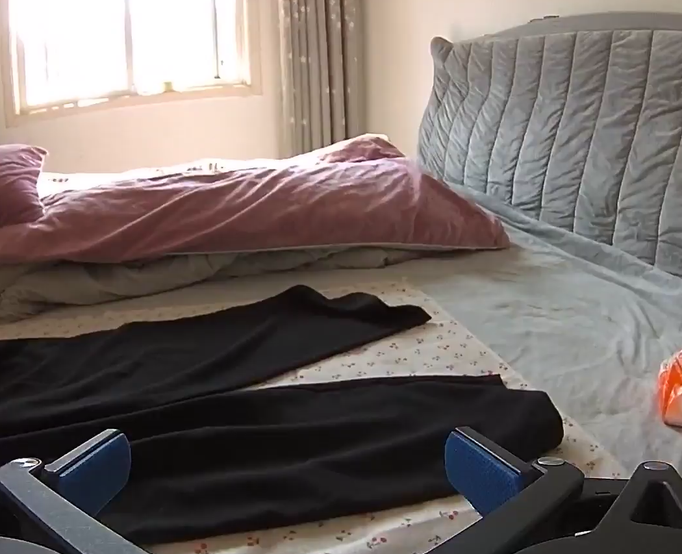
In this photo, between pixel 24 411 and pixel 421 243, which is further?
pixel 421 243

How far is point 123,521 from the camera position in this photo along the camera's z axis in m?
0.35

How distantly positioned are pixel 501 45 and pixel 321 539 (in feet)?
4.94

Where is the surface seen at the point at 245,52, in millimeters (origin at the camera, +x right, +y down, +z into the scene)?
(-492, -1245, 2432)

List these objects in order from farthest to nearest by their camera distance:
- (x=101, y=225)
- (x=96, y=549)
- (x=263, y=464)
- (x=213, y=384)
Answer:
1. (x=101, y=225)
2. (x=213, y=384)
3. (x=263, y=464)
4. (x=96, y=549)

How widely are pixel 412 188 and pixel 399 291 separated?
31.7cm

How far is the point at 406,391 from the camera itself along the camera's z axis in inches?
22.15

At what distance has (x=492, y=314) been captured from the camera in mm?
788

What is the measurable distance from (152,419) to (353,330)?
331mm

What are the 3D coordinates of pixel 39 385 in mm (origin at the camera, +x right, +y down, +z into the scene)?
(-389, 136, 531)

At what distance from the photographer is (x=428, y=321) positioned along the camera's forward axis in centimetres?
75.6

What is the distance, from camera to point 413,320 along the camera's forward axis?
29.63 inches

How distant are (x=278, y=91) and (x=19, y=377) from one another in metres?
2.25

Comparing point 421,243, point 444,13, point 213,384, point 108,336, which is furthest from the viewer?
point 444,13

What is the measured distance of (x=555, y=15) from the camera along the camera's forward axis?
120.7 centimetres

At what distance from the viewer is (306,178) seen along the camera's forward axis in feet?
3.40

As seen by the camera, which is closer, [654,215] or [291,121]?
[654,215]

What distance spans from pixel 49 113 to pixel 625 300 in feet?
8.92

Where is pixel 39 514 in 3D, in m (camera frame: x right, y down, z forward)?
(-0.049, 0.038, 0.061)

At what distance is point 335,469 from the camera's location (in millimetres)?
437

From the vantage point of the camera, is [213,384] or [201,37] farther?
[201,37]

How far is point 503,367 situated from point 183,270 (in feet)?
1.93

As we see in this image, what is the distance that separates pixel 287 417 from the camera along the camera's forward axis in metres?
0.51
